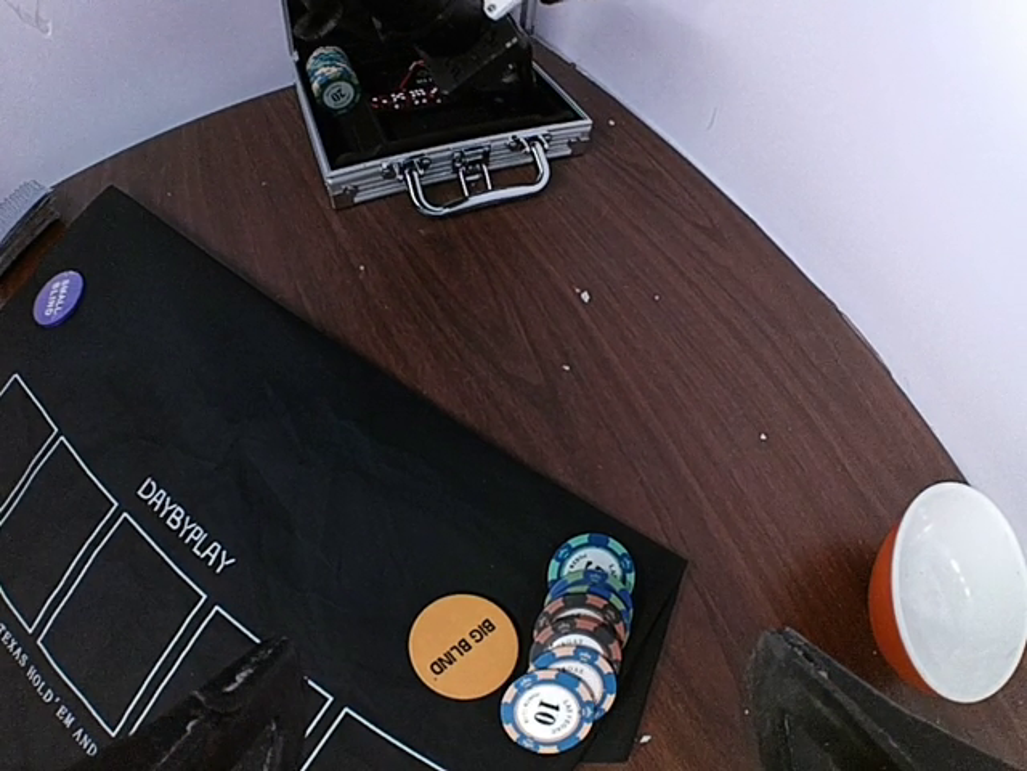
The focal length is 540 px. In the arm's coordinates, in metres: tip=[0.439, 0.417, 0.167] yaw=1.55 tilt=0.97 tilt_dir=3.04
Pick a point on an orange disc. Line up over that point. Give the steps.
Orange disc: at (461, 635)
Going straight down, the gripper lands at: (494, 683)
Offset right in the image ~ -0.014 m
Offset up in the image ~ 0.022 m
Image right, in the arm's axes = (cos(yaw), sin(yaw)) = (cos(1.55), sin(1.55)) = (0.021, 1.000)
Image up, in the arm's axes = (-sin(yaw), cos(yaw)) = (-1.000, 0.021)
Move = offset right * image right + offset up * image up = -0.014 * (0.021, 1.000) + 0.022 * (-1.000, 0.021) = (-0.022, -0.014) m
Goal = tip + move = (0.439, 0.417) + (-0.022, -0.014) = (0.417, 0.403) m
Length of the move = sqrt((-0.022)**2 + (-0.014)**2) = 0.026 m
Lined up already (within 0.02 m)? 0.026 >= 0.02, so no
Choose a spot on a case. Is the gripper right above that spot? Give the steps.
Case: at (373, 153)
Going straight down, the gripper lands at: (494, 683)
Offset right in the image ~ -0.088 m
Offset up in the image ~ 0.311 m
Image right, in the arm's axes = (cos(yaw), sin(yaw)) = (cos(1.55), sin(1.55)) = (0.021, 1.000)
Image up, in the arm's axes = (-sin(yaw), cos(yaw)) = (-1.000, 0.021)
Move = offset right * image right + offset up * image up = -0.088 * (0.021, 1.000) + 0.311 * (-1.000, 0.021) = (-0.313, -0.081) m
Goal = tip + move = (0.439, 0.417) + (-0.313, -0.081) = (0.126, 0.336) m
Length of the move = sqrt((-0.313)**2 + (-0.081)**2) = 0.323 m
Lined up (within 0.02 m)? 0.323 >= 0.02, so no
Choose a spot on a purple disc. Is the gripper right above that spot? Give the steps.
Purple disc: at (58, 297)
Going straight down, the gripper lands at: (494, 683)
Offset right in the image ~ -0.318 m
Offset up in the image ~ 0.206 m
Image right, in the arm's axes = (cos(yaw), sin(yaw)) = (cos(1.55), sin(1.55)) = (0.021, 1.000)
Image up, in the arm's axes = (-sin(yaw), cos(yaw)) = (-1.000, 0.021)
Move = offset right * image right + offset up * image up = -0.318 * (0.021, 1.000) + 0.206 * (-1.000, 0.021) = (-0.213, -0.314) m
Goal = tip + move = (0.439, 0.417) + (-0.213, -0.314) = (0.226, 0.103) m
Length of the move = sqrt((-0.213)**2 + (-0.314)**2) = 0.379 m
Lined up (within 0.02 m)? 0.379 >= 0.02, so no
